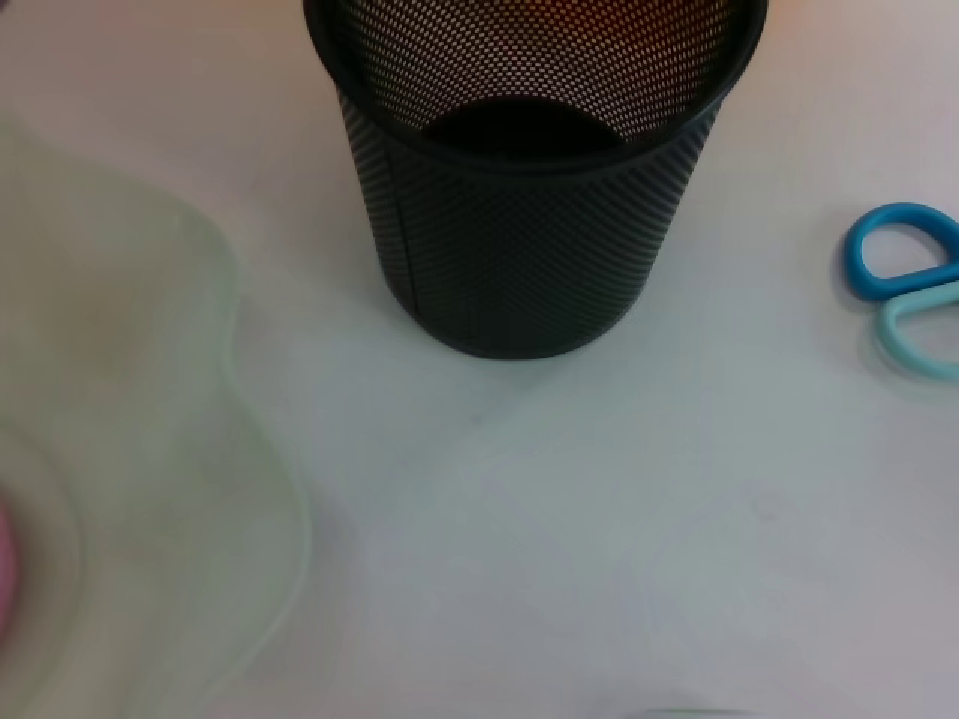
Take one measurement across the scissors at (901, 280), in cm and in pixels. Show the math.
Physical span ≈ 4.6 cm
Edges: (901, 204), (901, 364)
Span in the image = 364 − 204 = 160 px
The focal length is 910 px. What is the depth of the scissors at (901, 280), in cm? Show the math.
Depth = focal length × physical span / span in the image = 910 × 4.6 / 160 = 26.2 cm
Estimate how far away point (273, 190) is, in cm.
26.5
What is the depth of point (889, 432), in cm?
24.0
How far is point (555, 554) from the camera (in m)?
0.232
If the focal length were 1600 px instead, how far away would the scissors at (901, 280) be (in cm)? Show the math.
Depth = focal length × physical span / span in the image = 1600 × 4.6 / 160 = 46.0 cm
